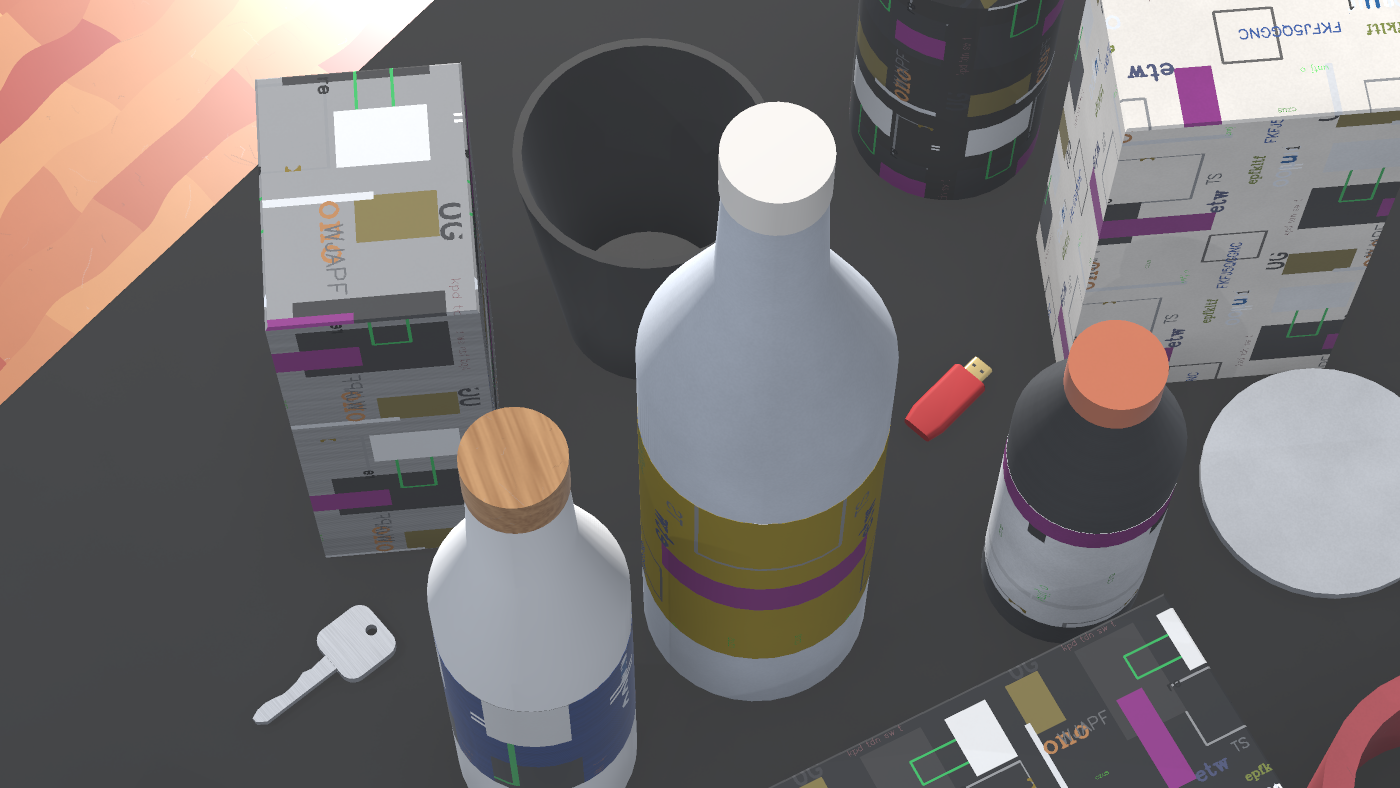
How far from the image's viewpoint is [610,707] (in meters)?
0.95

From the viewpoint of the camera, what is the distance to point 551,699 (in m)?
0.92

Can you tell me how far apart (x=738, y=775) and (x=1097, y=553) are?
0.14m

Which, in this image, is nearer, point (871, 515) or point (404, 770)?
point (871, 515)

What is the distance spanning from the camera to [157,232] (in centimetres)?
188.5

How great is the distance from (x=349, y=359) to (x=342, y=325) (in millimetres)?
22

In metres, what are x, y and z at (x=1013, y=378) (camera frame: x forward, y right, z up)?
(1.102, 0.111, 0.005)

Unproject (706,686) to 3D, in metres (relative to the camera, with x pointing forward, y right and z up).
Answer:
(1.047, 0.002, -0.098)

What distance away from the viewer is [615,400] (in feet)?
3.60

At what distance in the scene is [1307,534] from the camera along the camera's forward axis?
3.517ft

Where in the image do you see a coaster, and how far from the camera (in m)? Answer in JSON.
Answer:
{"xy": [1308, 482], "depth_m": 1.081}

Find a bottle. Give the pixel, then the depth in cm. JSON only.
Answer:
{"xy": [532, 618], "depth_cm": 88.5}

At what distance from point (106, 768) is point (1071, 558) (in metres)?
0.33

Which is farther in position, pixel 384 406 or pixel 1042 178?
pixel 1042 178

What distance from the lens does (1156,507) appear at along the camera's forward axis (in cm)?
97.2

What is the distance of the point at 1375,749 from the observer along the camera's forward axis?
1.03m

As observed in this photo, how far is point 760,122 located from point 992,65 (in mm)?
264

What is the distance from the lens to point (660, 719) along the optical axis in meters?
1.05

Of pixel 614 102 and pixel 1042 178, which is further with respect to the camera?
pixel 1042 178
